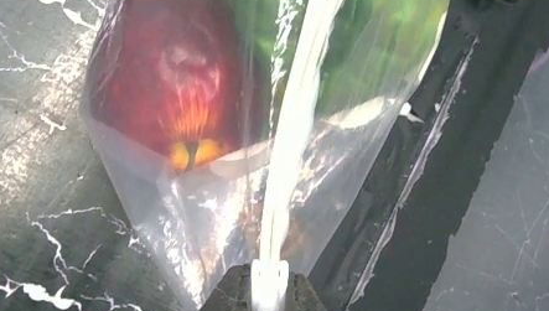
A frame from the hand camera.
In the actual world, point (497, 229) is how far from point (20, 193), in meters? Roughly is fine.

Close to 0.34 m.

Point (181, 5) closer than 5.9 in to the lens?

no

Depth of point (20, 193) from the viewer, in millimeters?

316 mm or so.

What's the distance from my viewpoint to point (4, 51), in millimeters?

Estimated at 325 mm.

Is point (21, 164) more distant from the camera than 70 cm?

no

